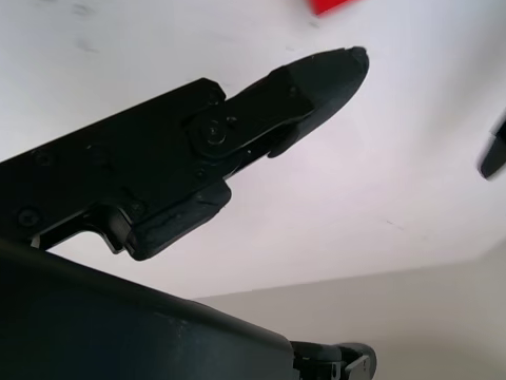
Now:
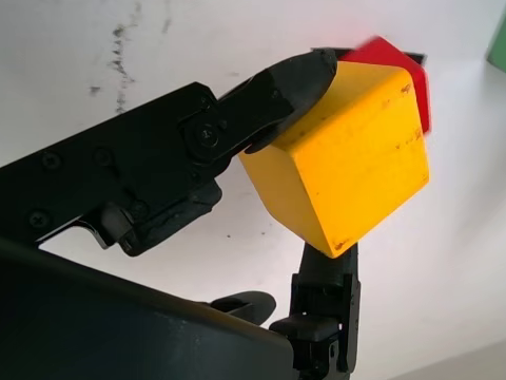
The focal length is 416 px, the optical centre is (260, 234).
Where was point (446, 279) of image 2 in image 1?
[415, 180]
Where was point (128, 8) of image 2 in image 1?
out of view
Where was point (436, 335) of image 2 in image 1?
[400, 240]
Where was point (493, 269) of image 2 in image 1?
[463, 180]
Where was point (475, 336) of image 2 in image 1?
[439, 250]
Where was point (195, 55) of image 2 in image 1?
out of view
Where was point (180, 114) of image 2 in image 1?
on the gripper
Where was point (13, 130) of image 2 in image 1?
out of view
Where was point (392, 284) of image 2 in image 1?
[360, 173]
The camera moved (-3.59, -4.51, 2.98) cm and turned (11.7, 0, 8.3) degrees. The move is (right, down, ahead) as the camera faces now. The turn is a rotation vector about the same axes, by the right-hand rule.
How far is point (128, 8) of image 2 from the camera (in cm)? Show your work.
Same point in image 1: out of view, so can't triangulate
Depth by eye: about 18.3 cm
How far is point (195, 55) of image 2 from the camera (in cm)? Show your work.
Same point in image 1: out of view, so can't triangulate
Depth by eye: about 20.9 cm
